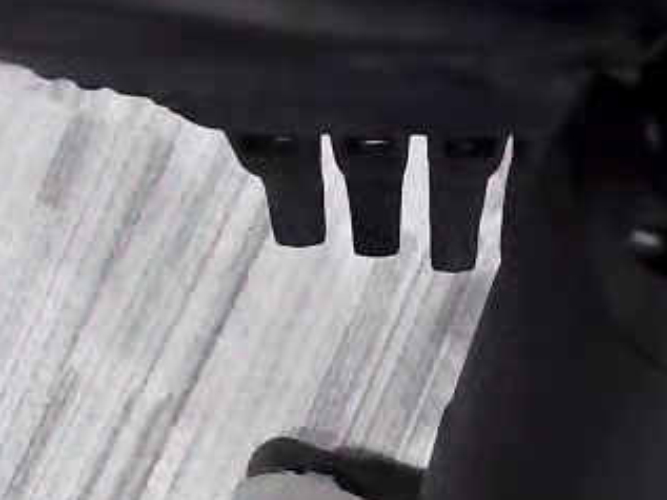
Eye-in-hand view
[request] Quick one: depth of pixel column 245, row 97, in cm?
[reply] ~7.8 cm
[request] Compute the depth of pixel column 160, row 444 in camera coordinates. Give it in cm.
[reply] ~59.8 cm
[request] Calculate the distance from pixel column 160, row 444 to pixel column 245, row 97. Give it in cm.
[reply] ~57.0 cm
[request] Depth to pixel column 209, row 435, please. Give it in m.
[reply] ~0.595 m
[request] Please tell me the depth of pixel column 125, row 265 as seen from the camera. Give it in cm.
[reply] ~59.9 cm
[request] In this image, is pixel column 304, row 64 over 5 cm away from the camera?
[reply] Yes
